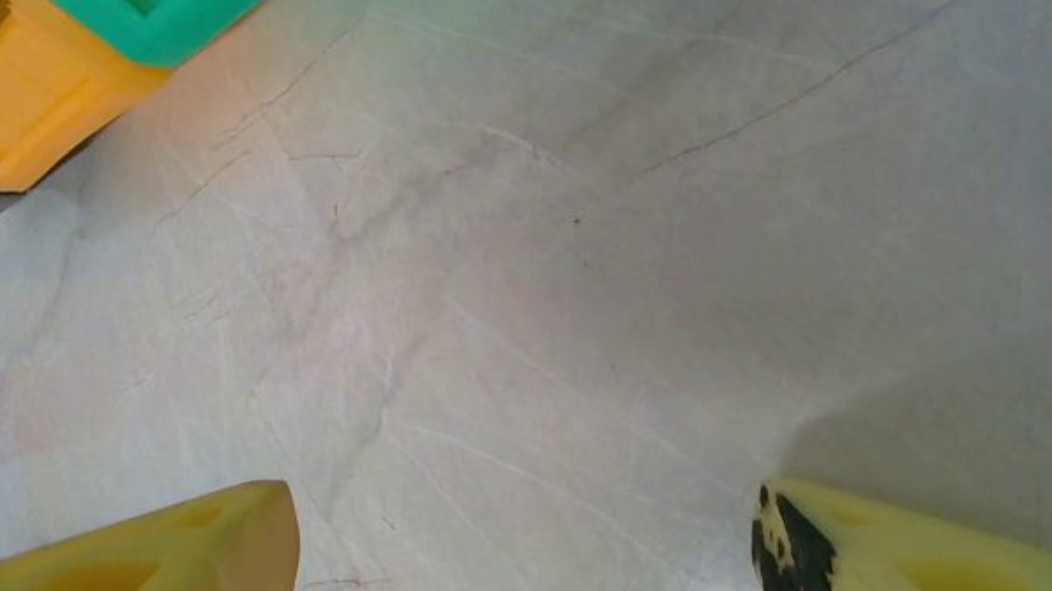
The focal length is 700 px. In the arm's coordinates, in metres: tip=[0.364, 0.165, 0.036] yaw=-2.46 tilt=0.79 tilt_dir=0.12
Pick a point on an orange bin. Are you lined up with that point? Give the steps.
Orange bin: at (39, 83)
Spot straight below the gripper: (620, 464)
Error right in the image ~ -0.134 m
Error up in the image ~ 0.071 m
Image right, in the arm's axes = (cos(yaw), sin(yaw)) = (cos(-2.46), sin(-2.46)) = (-0.777, -0.630)
Image up, in the arm's axes = (-sin(yaw), cos(yaw)) = (0.630, -0.777)
Move = error right * image right + error up * image up = -0.134 * (-0.777, -0.630) + 0.071 * (0.630, -0.777) = (0.149, 0.029) m
Target = tip + move = (0.364, 0.165) + (0.149, 0.029) = (0.513, 0.194) m
Distance to move = sqrt(0.149**2 + 0.029**2) = 0.152 m
Lined up (within 0.02 m)? 0.152 >= 0.02, so no
